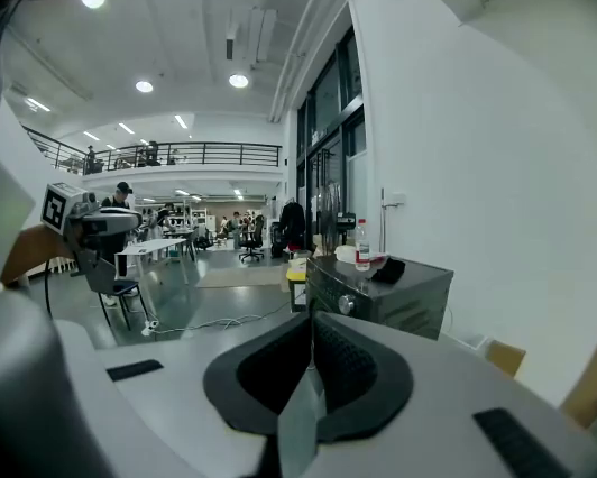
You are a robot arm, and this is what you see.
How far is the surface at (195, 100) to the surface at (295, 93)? 3.24 m
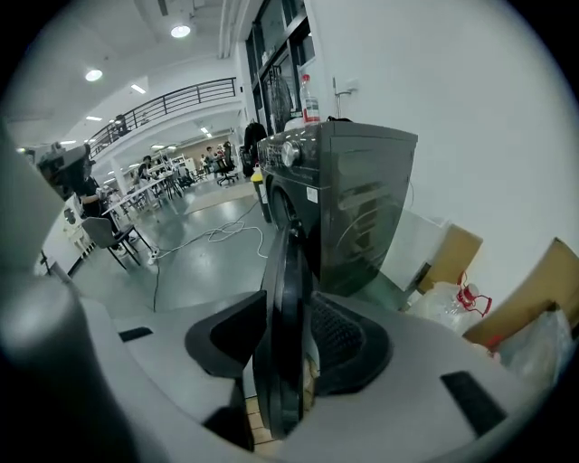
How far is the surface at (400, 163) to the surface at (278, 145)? 0.41 m
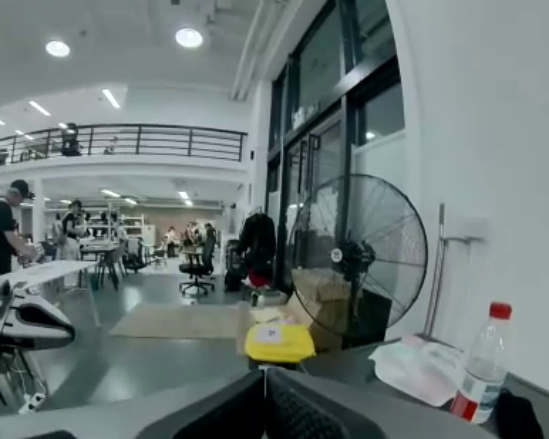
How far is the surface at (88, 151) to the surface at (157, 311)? 4.30 m
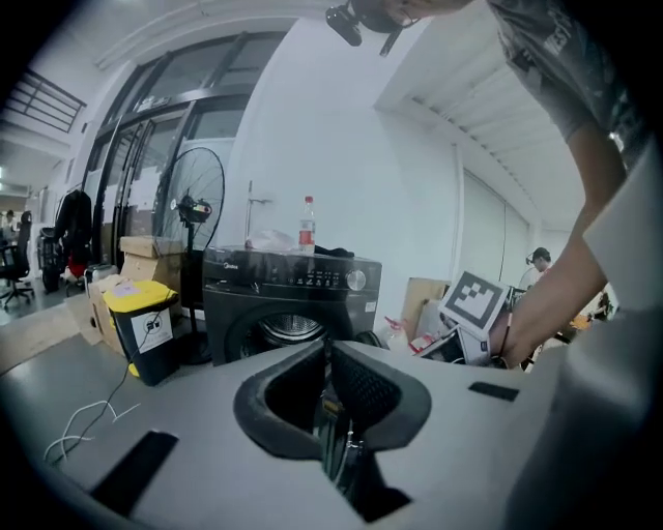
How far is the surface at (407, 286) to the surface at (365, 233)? 0.67 m
